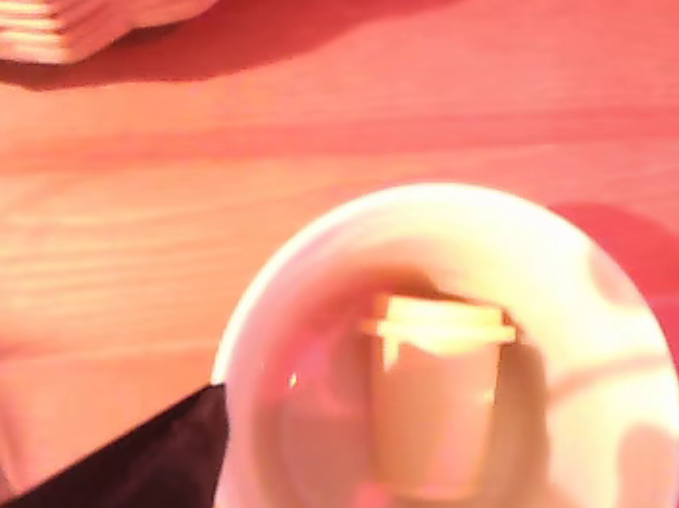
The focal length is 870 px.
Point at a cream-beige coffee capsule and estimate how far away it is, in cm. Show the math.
Pixel: (433, 401)
Edges: (427, 499), (444, 300)
Size in pixels = √((444 - 427)² + (499 - 300)²) = 200 px
True size ≈ 4.2 cm
Distance from the camera = focal length × true size / size in pixels = 870 × 4.2 / 200 = 18.3 cm
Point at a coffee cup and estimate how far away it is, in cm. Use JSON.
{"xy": [578, 303], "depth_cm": 16.7}
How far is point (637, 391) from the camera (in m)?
0.16
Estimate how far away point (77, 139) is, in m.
0.23
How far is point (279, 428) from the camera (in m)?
0.21
